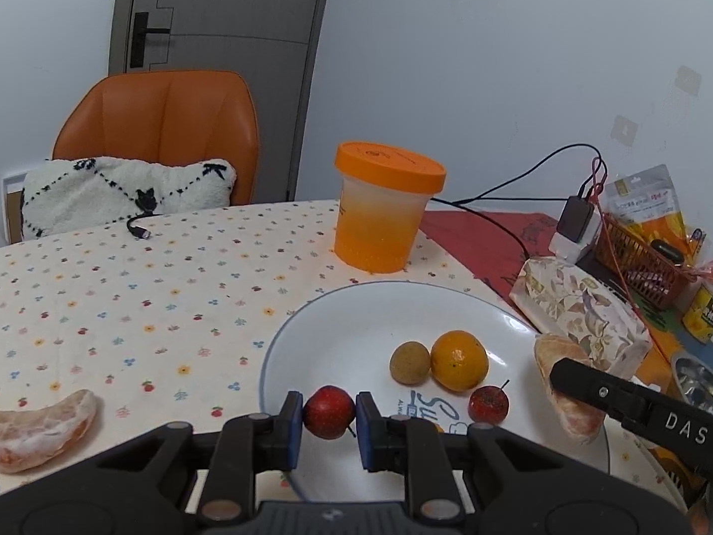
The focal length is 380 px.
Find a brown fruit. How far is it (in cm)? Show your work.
Location: (409, 362)
Edge pixels: (410, 341), (410, 386)
Apparent size = 386 - 341 = 45 px
Physical size ≈ 2.8 cm
Distance = focal length × physical size / apparent size = 380 × 2.8 / 45 = 23.6 cm
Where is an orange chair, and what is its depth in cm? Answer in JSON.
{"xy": [159, 128], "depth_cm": 68.7}
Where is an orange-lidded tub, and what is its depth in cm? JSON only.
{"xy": [382, 207], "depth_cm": 31.0}
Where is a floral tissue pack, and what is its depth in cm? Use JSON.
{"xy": [580, 303], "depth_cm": 27.0}
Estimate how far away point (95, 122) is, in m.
0.61
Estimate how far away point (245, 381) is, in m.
0.22
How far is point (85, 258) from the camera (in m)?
0.29
